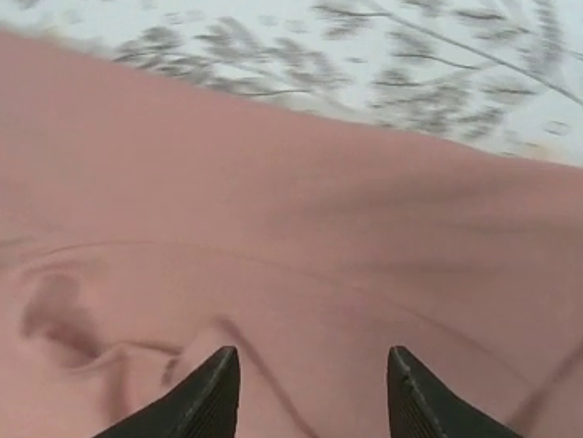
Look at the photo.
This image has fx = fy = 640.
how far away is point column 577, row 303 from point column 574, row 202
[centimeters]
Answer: 3.6 cm
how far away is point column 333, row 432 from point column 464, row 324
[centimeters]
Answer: 7.0 cm
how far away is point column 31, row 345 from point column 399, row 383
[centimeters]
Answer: 23.4 cm
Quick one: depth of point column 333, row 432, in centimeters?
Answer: 25.3 cm
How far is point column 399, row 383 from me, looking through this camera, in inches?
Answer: 4.8 in
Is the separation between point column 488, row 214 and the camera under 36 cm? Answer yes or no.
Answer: yes
